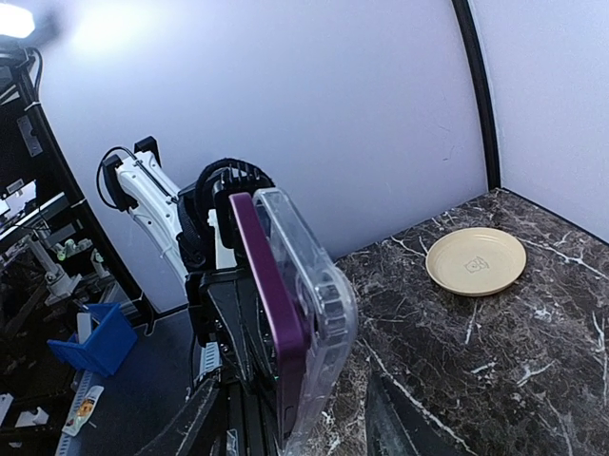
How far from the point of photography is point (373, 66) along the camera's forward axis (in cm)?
65.5

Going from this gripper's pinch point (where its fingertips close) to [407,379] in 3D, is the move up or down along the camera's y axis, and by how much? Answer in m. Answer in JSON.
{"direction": "down", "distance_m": 0.168}

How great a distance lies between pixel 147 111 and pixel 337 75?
0.411m

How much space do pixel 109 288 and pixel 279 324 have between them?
1178 mm

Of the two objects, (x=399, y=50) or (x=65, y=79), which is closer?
(x=65, y=79)

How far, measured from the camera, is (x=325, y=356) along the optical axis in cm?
8.7

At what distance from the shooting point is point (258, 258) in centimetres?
9.4

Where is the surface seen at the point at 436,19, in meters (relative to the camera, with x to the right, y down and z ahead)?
(0.342, -0.510, 0.631)

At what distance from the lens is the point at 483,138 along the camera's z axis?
76.9 centimetres

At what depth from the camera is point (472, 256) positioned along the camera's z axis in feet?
1.915

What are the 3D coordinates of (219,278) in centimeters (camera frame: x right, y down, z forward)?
(-5.5, 3.6, 23.0)

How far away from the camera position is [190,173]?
0.671m

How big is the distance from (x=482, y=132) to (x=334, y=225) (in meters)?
0.490

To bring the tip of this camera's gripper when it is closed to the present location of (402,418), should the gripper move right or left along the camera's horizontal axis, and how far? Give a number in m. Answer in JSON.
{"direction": "right", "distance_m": 0.025}

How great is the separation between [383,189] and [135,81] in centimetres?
61.3

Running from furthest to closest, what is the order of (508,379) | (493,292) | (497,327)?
(493,292), (497,327), (508,379)

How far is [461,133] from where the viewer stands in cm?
75.8

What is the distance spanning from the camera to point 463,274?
0.555m

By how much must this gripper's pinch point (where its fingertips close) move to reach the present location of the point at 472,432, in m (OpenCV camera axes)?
(0.221, 0.204, 0.219)

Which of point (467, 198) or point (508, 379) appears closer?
point (508, 379)

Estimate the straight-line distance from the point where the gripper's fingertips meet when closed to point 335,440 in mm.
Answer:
374

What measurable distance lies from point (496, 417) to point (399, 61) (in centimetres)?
71.7

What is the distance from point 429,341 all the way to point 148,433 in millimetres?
508

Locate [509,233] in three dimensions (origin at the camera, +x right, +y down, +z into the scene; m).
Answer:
(0.463, 0.010, 0.603)

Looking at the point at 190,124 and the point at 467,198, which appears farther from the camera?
the point at 467,198

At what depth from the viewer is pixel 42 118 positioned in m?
0.537

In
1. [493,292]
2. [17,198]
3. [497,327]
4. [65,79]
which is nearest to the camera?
[497,327]
